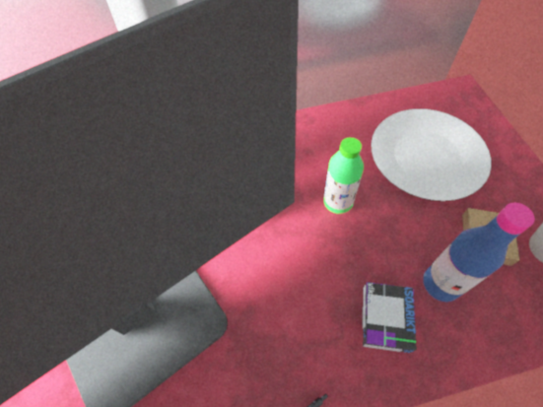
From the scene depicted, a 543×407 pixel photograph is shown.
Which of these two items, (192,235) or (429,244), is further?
(429,244)

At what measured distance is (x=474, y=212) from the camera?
2.007 feet

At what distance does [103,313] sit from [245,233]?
21.2 centimetres

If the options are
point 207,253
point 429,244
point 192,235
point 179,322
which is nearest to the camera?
point 192,235

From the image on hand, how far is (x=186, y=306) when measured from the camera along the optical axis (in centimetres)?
57.0

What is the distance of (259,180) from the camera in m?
0.460

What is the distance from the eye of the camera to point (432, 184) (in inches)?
26.23

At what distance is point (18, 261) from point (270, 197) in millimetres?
299

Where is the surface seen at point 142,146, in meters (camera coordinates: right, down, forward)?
(-0.107, -0.048, 0.300)

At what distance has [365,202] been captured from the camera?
0.661 metres

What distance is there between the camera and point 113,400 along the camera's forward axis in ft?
1.673

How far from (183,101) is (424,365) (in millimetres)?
487

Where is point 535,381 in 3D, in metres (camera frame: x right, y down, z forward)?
(0.974, 0.657, 1.328)

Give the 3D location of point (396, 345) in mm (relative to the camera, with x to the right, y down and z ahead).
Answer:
(175, 199, 507)

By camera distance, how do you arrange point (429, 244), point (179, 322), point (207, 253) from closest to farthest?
point (207, 253)
point (179, 322)
point (429, 244)

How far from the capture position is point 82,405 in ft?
1.699

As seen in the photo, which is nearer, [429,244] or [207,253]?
[207,253]

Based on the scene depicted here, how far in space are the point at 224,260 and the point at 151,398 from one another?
22.0 cm

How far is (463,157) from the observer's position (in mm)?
696

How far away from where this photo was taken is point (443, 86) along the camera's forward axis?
80.5 cm

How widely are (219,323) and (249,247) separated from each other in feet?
0.440

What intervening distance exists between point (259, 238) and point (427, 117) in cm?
43.6

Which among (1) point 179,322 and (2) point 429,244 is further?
(2) point 429,244
